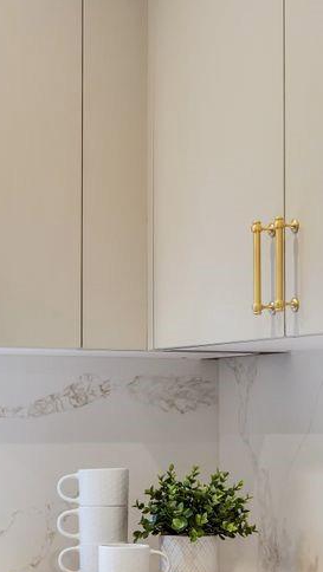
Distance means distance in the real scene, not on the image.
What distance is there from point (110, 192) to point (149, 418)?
1.76 feet

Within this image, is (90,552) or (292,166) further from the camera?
(90,552)

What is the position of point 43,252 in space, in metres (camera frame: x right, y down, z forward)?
(-0.22, -0.06, 2.74)

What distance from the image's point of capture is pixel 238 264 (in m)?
2.49

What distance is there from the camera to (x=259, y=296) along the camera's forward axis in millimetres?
2384

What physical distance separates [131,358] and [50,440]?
24 centimetres

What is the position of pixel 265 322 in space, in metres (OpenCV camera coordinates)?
(0.17, 0.06, 2.39)

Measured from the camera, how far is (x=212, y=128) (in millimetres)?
2600

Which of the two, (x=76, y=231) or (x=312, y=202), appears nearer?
(x=312, y=202)

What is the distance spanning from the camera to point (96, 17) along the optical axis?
281 cm

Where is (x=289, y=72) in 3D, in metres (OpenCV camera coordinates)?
(0.21, -0.34, 2.37)

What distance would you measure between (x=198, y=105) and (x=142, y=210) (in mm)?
268

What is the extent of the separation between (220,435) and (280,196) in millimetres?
868

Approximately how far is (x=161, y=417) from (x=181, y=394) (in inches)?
2.6

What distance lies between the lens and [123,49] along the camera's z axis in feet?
9.30

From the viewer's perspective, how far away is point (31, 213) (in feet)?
8.98

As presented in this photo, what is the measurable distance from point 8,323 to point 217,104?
551 millimetres

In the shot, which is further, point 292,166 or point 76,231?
point 76,231

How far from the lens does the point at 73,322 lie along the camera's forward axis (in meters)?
2.74

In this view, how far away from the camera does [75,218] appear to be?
2.77 meters

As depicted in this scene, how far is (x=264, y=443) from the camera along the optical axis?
9.63ft
